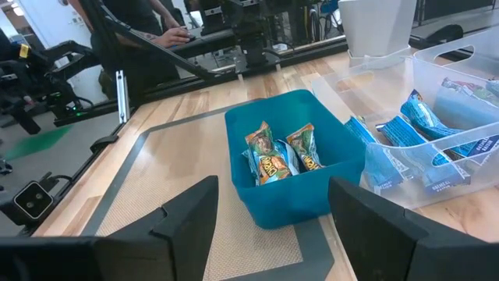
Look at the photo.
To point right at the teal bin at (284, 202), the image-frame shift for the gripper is down.
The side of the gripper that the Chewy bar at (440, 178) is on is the right.
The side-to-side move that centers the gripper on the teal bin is 0.9 inches right.
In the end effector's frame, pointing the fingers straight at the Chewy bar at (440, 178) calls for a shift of 6.3 inches right and 2.1 inches down.
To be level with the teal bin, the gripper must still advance 4.2 inches.
